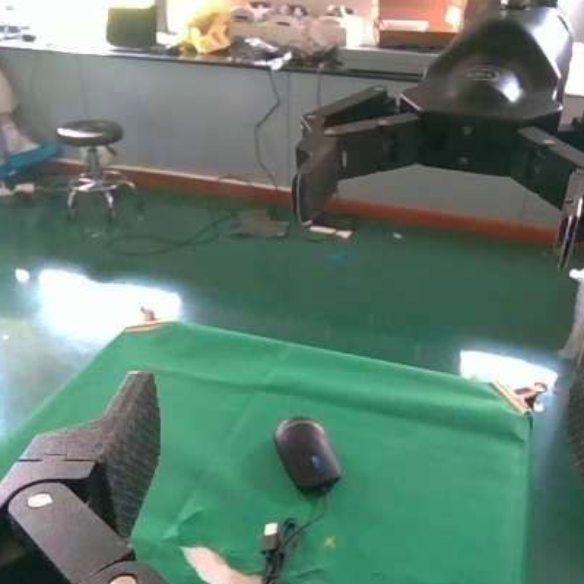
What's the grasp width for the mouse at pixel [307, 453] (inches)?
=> 2.3 in
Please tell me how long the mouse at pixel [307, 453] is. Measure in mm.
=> 92 mm
